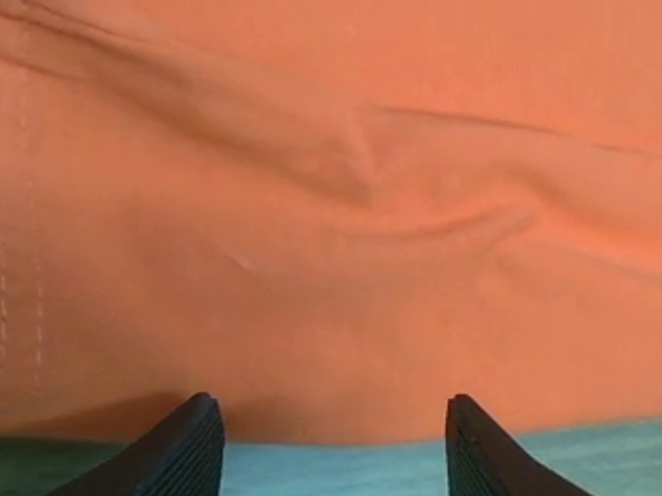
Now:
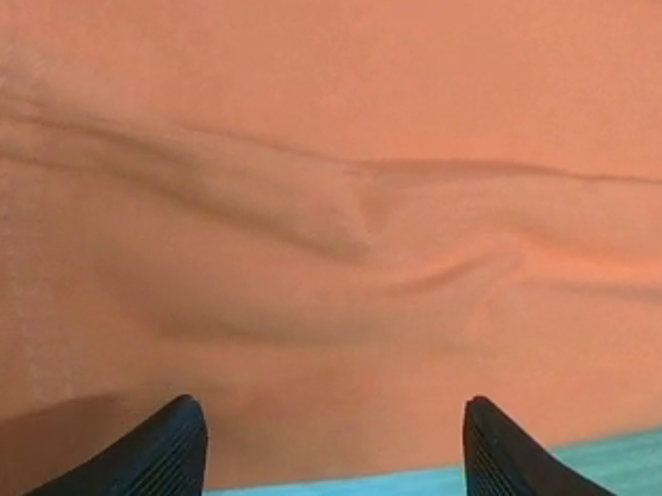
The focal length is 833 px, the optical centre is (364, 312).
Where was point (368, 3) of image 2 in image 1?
out of view
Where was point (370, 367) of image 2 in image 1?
[371, 319]
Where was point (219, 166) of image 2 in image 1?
[221, 82]
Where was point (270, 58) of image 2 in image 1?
out of view
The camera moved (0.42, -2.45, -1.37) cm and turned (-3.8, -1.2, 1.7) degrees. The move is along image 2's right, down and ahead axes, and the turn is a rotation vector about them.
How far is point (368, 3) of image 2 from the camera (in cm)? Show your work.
In image 1: out of view, so can't triangulate
Depth ≈ 19.8 cm
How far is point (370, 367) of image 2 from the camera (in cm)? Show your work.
In image 1: (371, 319)
Lens distortion: small
Without the rotation = (371, 319) rotated by (3.8, 1.2, -1.7) degrees = (388, 263)
Parallax in y = 263 − 367 = -104 px
Pixels from centre = 263 − 312 = -49 px
Depth = (focal length × move down − pixels from centre × move ahead) ÷ parallax = (833 × (-2.45) − (-49) × (-1.37)) ÷ (-104) = (-2040.85 − 67.13) ÷ (-104) = -2107.98 ÷ (-104) = 20.3 cm
